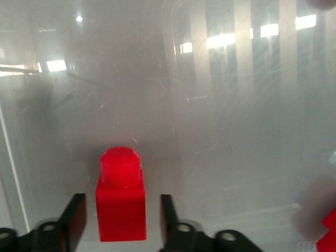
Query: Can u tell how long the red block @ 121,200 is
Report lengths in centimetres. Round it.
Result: Roughly 6cm.
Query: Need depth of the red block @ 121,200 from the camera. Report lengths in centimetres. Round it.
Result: Approximately 15cm.
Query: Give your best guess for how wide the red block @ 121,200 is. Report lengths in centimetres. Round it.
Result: Something like 3cm.
